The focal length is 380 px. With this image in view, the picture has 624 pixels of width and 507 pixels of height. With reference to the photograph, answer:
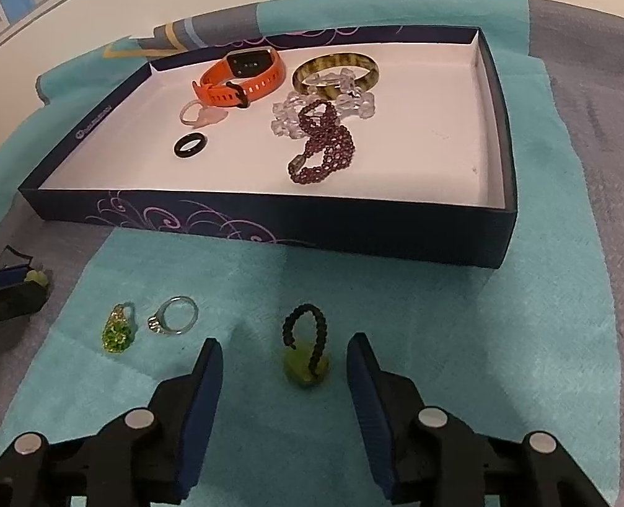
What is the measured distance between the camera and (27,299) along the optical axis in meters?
0.166

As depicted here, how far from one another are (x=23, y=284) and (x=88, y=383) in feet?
0.251

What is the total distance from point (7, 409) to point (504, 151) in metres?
0.264

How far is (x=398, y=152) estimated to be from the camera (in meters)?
0.190

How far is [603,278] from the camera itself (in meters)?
0.121

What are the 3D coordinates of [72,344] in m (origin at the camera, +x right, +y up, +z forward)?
(-0.115, -0.045, 0.154)

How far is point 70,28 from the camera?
0.398m

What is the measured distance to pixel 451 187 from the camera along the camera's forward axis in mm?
168

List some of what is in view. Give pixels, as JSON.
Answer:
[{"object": "green bead ring", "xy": [119, 331]}, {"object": "silver ring", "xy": [176, 315]}]

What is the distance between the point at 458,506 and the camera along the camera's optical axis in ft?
0.170

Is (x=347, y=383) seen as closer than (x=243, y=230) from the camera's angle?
Yes

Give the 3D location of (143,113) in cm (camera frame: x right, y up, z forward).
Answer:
(-14.8, 12.6, 29.8)

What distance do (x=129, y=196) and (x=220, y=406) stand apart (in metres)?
0.111

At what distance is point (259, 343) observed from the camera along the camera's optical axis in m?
0.138

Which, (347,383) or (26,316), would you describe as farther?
(26,316)

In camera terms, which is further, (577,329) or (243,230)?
(243,230)

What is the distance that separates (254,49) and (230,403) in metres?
0.259

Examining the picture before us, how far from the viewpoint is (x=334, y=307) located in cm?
14.2
